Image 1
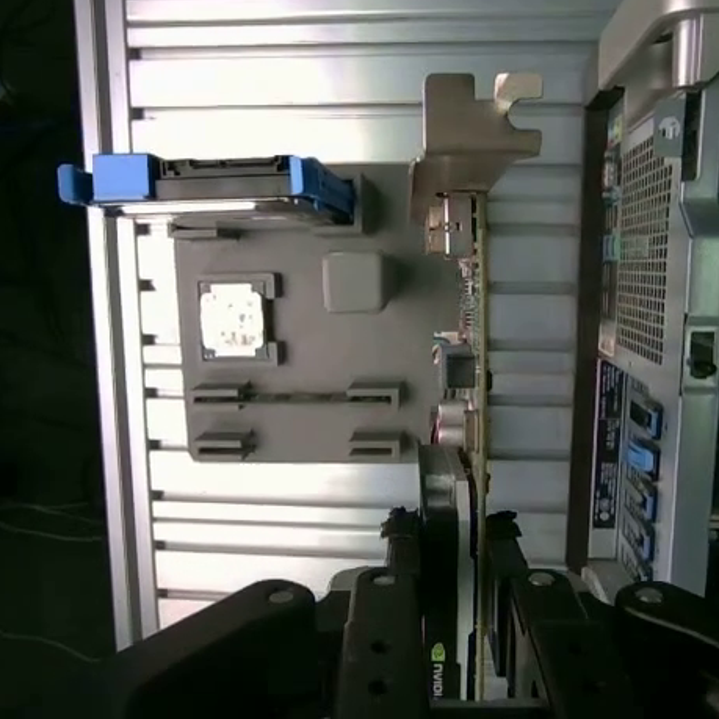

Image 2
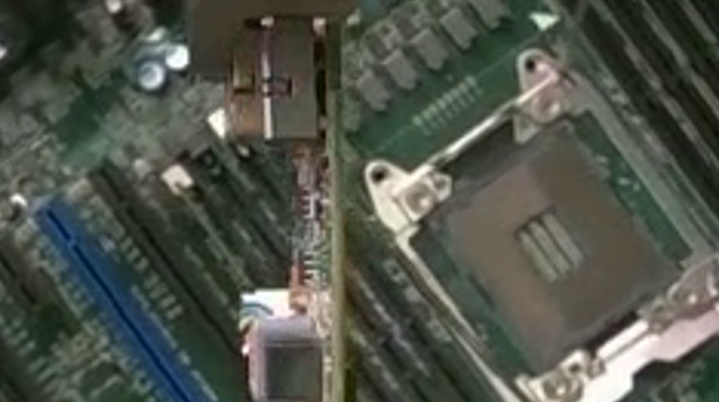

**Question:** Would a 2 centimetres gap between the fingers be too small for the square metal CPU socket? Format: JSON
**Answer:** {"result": true}

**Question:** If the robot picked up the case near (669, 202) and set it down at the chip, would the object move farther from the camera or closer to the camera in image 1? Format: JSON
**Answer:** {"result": "farther"}

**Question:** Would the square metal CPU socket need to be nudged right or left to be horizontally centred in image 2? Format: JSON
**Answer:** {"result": "left"}

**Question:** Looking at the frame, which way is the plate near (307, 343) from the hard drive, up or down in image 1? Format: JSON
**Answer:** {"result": "down"}

